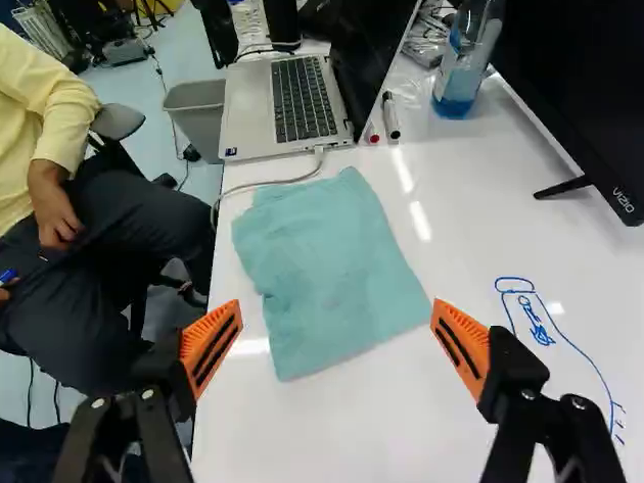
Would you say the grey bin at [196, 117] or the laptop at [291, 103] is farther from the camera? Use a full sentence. Between the grey bin at [196, 117] and the laptop at [291, 103], the more distant from the lens is the grey bin.
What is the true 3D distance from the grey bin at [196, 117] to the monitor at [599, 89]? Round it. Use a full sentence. A straight line from the grey bin at [196, 117] to the monitor at [599, 89] would be 147 centimetres long.
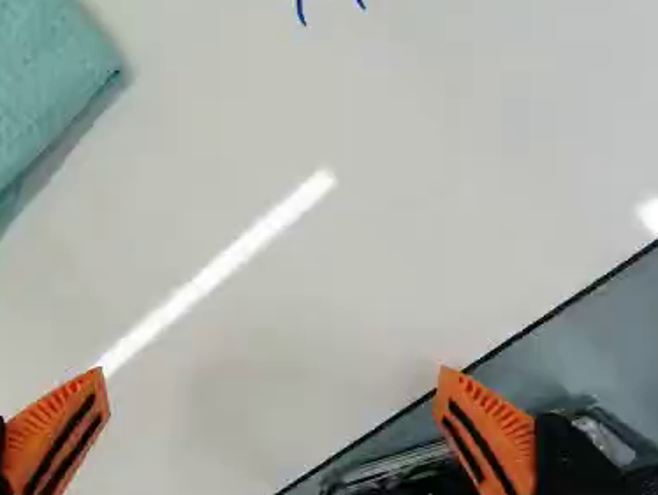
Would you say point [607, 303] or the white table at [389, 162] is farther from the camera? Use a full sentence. Between point [607, 303] and the white table at [389, 162], the more distant from the lens is point [607, 303].
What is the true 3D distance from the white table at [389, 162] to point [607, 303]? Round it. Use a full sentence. A straight line from the white table at [389, 162] to point [607, 303] would be 88 centimetres long.
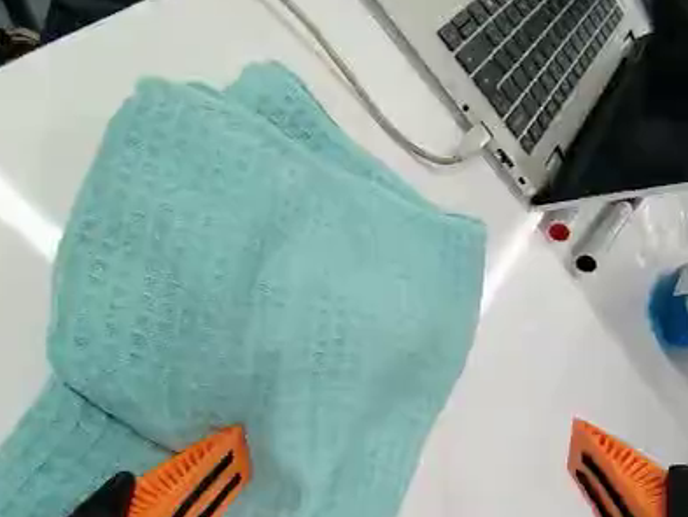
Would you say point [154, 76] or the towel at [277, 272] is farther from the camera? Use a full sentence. Between point [154, 76] and the towel at [277, 272], the more distant from the lens is point [154, 76].
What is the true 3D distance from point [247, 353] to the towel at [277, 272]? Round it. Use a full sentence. A straight line from point [247, 353] to the towel at [277, 272] would be 4 centimetres long.
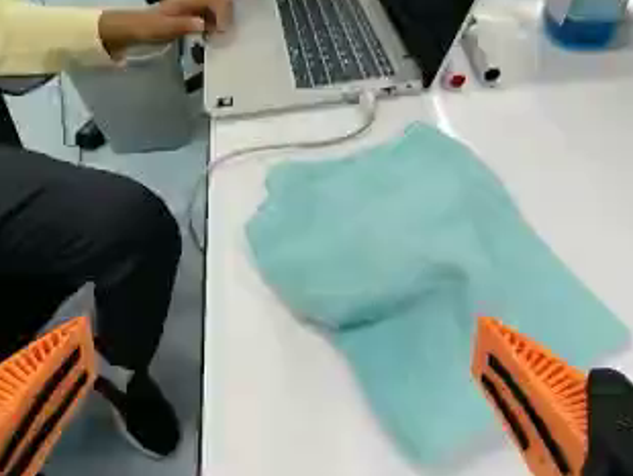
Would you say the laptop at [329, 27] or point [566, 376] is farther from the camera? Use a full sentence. Between the laptop at [329, 27] and point [566, 376], the more distant from the lens is the laptop at [329, 27].
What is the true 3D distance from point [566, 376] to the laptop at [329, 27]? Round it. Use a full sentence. A straight line from point [566, 376] to the laptop at [329, 27] would be 52 centimetres long.
